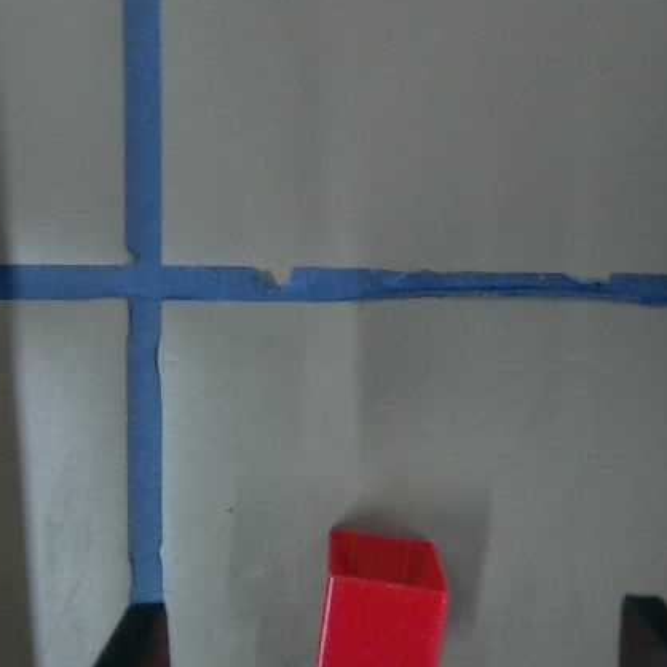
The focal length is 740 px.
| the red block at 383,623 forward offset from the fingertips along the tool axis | 26 mm. |
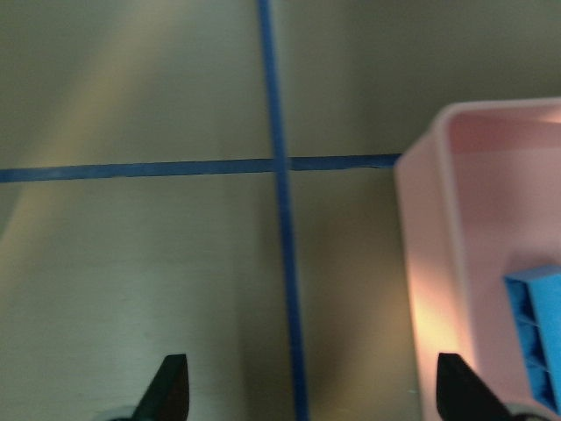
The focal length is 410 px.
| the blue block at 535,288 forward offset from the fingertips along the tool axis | 113 mm. |
